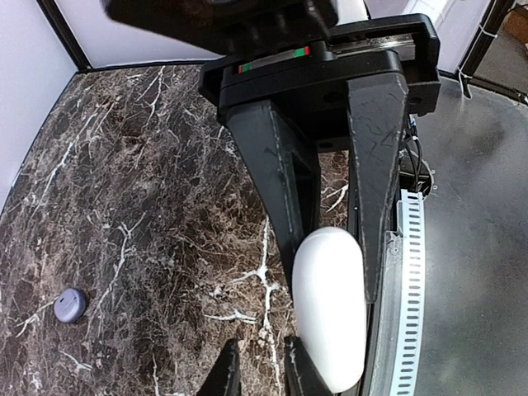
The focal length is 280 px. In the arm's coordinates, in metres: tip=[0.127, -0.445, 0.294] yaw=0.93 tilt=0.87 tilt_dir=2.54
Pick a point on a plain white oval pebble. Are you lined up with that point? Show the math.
Plain white oval pebble: at (327, 280)
Going straight down, the gripper lands at: (273, 332)
Offset right in the image ~ 0.021 m
Offset up in the image ~ 0.022 m
Image right, in the arm's axes = (cos(yaw), sin(yaw)) = (cos(0.93), sin(0.93)) = (0.598, 0.802)
Image up, in the arm's axes = (-sin(yaw), cos(yaw)) = (-0.802, 0.598)
Move = offset right * image right + offset up * image up = 0.021 * (0.598, 0.802) + 0.022 * (-0.802, 0.598) = (-0.005, 0.030) m
Target = tip + move = (0.127, -0.445) + (-0.005, 0.030) = (0.122, -0.415) m
Length of the move = sqrt((-0.005)**2 + 0.030**2) = 0.030 m
Lined up (within 0.02 m)? 0.030 >= 0.02, so no
